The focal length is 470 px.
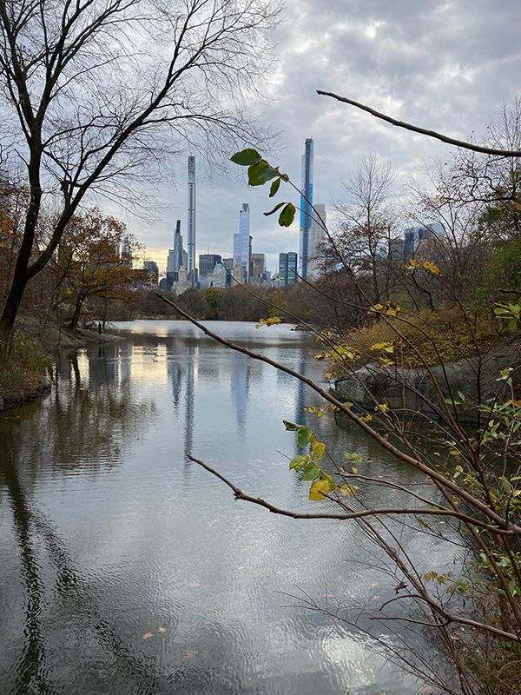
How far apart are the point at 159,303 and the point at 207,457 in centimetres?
4657

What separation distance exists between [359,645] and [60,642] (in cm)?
166

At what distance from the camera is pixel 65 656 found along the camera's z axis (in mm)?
2506

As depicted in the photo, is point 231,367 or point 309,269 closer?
point 231,367

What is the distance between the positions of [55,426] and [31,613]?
15.1ft

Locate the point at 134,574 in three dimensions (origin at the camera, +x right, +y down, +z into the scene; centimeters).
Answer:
(-88, 157, 328)

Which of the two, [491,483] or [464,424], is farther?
[464,424]

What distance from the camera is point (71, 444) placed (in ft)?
20.6

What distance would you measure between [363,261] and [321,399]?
20.6ft

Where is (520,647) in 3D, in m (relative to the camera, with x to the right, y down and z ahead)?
(1.19, 1.38, 2.17)

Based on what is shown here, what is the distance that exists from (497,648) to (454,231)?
1107 cm

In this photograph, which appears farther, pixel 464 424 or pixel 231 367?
pixel 231 367

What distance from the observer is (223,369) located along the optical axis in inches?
555

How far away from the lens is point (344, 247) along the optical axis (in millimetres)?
15023

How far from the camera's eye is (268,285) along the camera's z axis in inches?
1881

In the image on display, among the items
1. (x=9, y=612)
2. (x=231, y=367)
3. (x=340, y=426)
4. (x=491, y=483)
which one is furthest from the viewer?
(x=231, y=367)

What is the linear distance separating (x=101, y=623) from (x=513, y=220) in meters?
8.92

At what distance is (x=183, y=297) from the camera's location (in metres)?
58.5

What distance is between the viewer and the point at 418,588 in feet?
4.99

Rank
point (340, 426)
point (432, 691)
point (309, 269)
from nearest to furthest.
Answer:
1. point (432, 691)
2. point (340, 426)
3. point (309, 269)

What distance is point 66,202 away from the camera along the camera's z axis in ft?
27.5

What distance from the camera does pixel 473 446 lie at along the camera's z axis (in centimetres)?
137

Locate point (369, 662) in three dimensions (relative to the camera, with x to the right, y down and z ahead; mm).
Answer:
(589, 1702, 2561)
